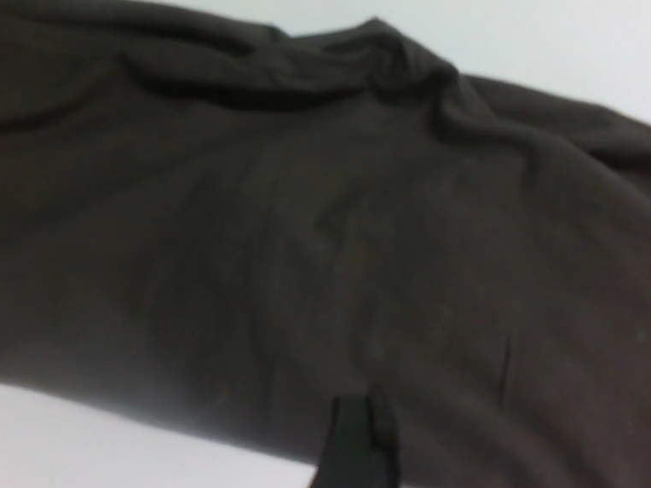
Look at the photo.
(1) If I drew a straight line from the point at (607,173) to the point at (529,230), how long would it be? In cm, please. No need to be exact. Tell me briefly.
Solution: About 4cm, straight-line.
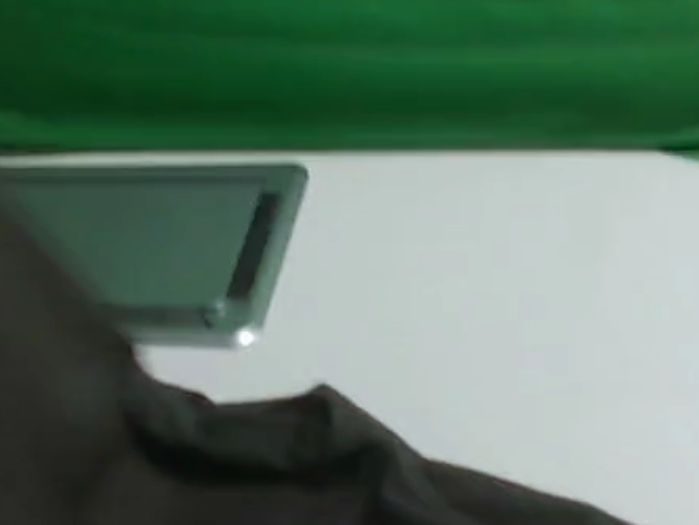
(2) If I drew a straight line from the point at (167,268) to the point at (506,150), how long would it be? In cm, please. No need to be exact. Tell me briefly.
Solution: About 17cm, straight-line.
